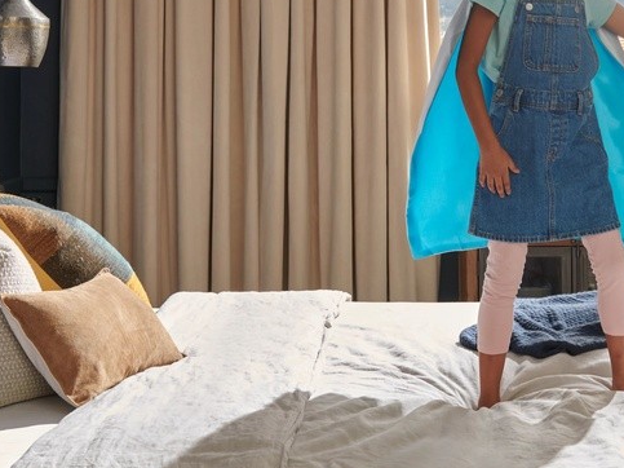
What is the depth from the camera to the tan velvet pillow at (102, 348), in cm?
221.3
